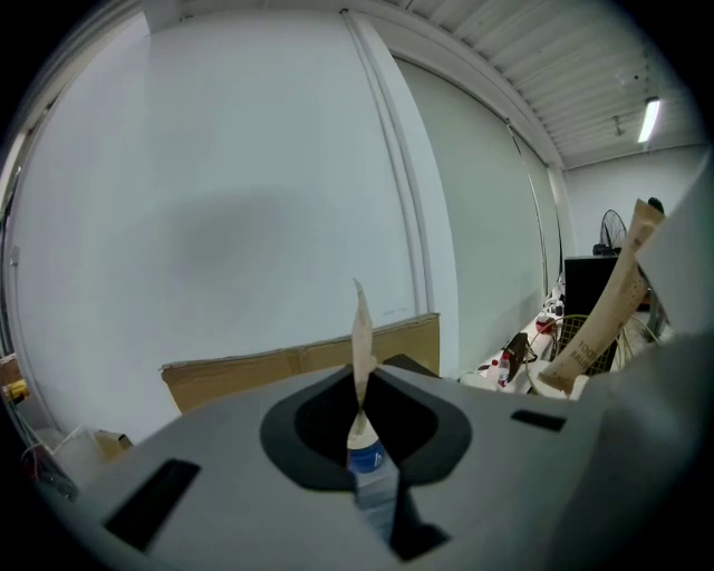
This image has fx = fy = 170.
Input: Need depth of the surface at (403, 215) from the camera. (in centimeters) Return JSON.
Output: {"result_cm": 36.4}
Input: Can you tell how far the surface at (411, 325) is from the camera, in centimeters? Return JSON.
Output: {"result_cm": 34.6}
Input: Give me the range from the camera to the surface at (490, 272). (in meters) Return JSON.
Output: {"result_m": 0.730}
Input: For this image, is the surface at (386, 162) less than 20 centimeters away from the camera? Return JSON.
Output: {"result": false}
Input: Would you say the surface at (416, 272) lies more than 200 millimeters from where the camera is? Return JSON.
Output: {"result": true}
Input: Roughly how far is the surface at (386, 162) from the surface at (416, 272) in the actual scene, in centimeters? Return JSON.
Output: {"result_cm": 27.5}
